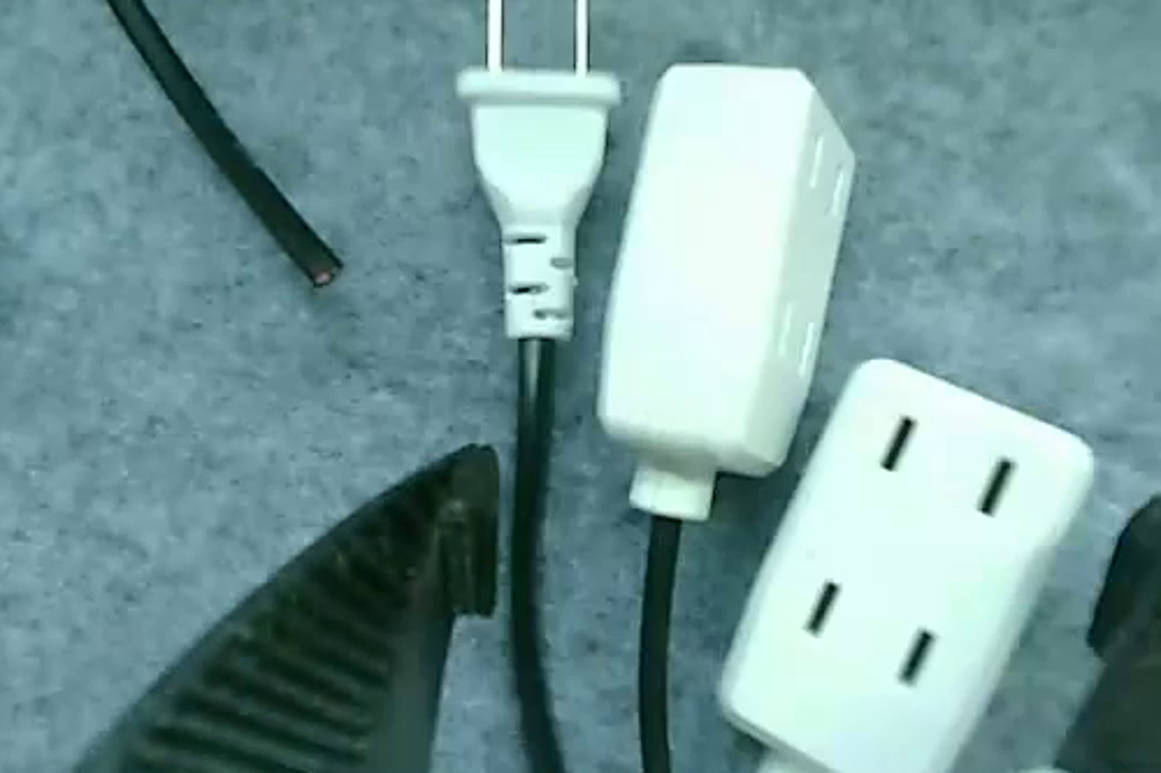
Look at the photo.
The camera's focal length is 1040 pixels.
Trimming a strip off just one side edge, which side, left or right, would you crop to cut out the socket block seen at 725,263 but keep the plug?
A) right B) left
Answer:
A
To stack the plug on top of the socket block seen at 725,263, which way across the picture must the plug be moved, left or right?
A) left B) right
Answer:
B
